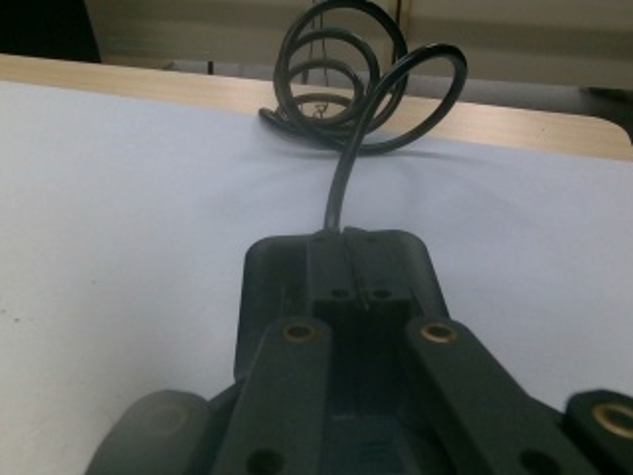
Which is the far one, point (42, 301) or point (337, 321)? point (42, 301)
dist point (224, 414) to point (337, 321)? 1.2 in
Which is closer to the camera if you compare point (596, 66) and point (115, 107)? point (115, 107)
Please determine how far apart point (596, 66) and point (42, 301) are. 55.4 in
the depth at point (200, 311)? 7.6 in
